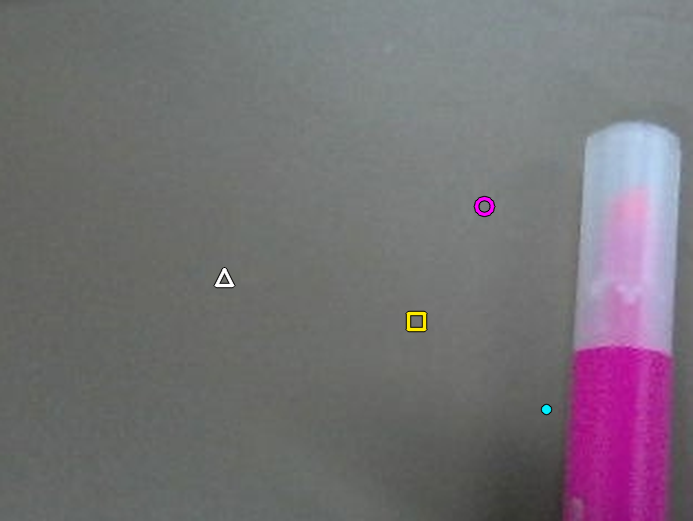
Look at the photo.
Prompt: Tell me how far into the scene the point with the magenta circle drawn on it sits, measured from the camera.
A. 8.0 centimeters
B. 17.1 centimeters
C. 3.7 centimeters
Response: B. 17.1 centimeters

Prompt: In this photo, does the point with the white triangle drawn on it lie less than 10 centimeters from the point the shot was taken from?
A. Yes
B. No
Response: B. No

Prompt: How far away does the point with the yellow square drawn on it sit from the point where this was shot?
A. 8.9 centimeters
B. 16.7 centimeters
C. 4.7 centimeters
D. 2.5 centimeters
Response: B. 16.7 centimeters

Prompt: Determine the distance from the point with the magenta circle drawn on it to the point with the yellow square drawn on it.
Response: 2.2 centimeters

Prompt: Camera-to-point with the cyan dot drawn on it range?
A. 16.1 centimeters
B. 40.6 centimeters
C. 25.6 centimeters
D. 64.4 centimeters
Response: A. 16.1 centimeters

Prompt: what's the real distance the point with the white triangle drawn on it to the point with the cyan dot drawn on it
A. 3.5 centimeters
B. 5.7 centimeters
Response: B. 5.7 centimeters

